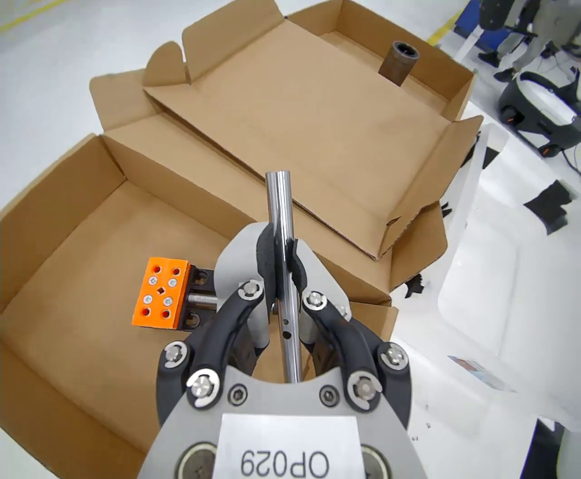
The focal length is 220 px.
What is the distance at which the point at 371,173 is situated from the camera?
0.845 feet

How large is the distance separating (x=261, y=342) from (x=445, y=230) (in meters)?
0.186

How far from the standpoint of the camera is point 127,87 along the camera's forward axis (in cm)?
21.8

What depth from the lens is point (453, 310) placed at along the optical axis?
0.261 meters

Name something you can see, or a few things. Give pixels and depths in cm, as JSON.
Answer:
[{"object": "slim steel rod", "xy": [281, 199], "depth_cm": 13.0}]

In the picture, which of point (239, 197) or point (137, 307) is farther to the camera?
point (239, 197)

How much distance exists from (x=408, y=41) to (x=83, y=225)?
637 millimetres

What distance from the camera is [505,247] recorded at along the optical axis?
0.317 metres

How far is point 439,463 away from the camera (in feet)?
0.640

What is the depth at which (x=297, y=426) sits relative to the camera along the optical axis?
0.053 meters

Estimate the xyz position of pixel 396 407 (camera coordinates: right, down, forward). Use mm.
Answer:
(34, 48, 61)

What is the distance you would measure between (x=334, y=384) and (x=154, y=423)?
0.199m

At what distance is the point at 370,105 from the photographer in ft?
0.952

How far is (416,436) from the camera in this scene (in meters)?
0.201

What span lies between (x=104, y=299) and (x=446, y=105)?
0.657m

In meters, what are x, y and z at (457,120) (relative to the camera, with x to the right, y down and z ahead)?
(0.263, -0.183, 0.306)

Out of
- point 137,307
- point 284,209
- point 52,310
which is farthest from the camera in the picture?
point 52,310

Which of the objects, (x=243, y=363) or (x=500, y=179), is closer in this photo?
(x=243, y=363)
